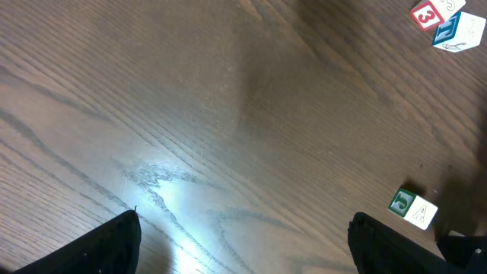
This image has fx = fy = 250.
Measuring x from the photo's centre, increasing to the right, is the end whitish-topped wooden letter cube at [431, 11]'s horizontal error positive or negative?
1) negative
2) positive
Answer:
2) positive
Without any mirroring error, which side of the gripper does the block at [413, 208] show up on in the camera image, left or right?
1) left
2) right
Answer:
2) right
